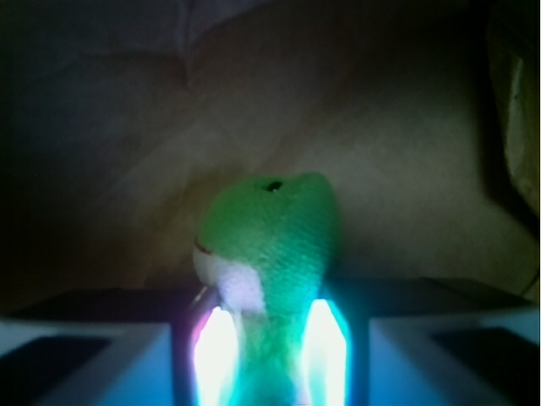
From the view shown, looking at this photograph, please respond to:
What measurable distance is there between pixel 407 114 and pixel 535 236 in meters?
0.053

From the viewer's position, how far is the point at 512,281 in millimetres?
75

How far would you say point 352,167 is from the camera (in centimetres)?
8.2

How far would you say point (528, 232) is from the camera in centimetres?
7.4

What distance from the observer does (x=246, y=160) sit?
7.9 centimetres

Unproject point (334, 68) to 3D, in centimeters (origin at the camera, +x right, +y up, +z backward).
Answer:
(2.2, 3.9, -7.6)

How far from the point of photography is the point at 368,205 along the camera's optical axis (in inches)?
3.21

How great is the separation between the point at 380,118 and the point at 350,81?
0.55 inches

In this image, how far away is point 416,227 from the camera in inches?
3.14

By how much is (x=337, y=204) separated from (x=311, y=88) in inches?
1.31

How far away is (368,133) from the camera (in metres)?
0.081

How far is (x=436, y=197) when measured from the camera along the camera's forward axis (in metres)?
0.079

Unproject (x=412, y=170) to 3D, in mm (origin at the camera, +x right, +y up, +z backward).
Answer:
(46, 11, -81)

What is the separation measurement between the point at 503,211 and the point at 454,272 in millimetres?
23

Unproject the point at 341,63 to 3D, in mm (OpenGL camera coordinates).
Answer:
(24, 40, -76)

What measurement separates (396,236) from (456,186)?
23 mm

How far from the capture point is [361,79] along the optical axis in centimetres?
7.9

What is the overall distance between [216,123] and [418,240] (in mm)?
67
